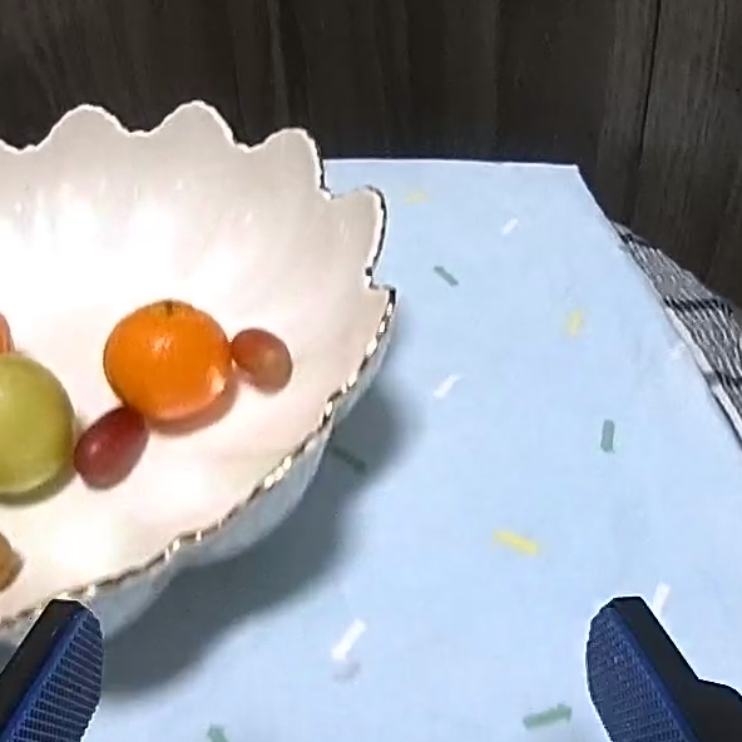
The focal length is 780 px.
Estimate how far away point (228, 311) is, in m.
0.319
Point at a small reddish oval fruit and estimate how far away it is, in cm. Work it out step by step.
Position in the image: (105, 455)
Edge pixels: (82, 481), (139, 413)
Size in pixels = √((139 - 82)² + (481 - 413)²) = 89 px
Actual size ≈ 3.1 cm
Depth = focal length × actual size / size in pixels = 780 × 3.1 / 89 = 27.2 cm
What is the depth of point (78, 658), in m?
0.103
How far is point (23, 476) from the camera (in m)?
0.244
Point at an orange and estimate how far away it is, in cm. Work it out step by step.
Position in the image: (168, 359)
Edge pixels: (116, 396), (220, 327)
Size in pixels = √((220 - 116)² + (396 - 327)²) = 125 px
Actual size ≈ 4.4 cm
Depth = focal length × actual size / size in pixels = 780 × 4.4 / 125 = 27.5 cm
